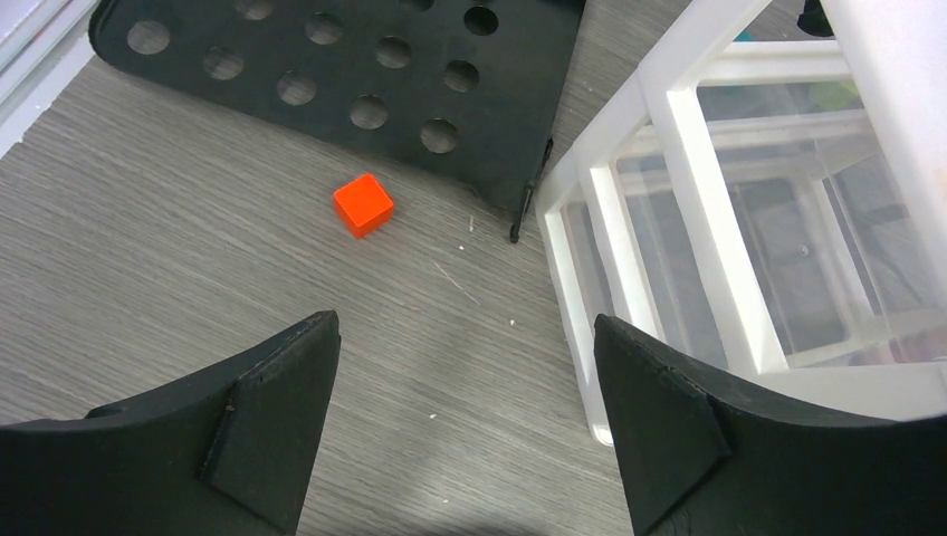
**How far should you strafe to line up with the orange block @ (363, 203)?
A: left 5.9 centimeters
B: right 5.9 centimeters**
A

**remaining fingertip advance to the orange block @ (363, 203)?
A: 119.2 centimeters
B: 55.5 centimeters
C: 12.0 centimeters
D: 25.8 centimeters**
C

